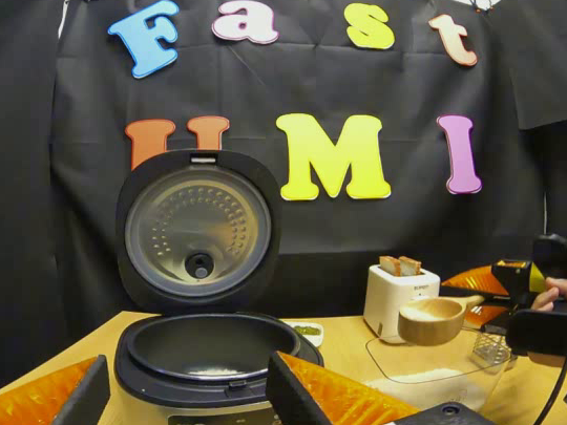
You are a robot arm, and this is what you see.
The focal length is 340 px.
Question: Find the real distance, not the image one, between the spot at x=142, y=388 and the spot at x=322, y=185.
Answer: 87.5cm.

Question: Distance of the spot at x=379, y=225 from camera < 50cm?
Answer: No.

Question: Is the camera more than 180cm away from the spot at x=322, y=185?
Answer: No.

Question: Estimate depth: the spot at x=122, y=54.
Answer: 96.2cm.

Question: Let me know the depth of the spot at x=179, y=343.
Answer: 39.3cm.

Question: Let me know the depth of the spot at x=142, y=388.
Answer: 24.1cm.

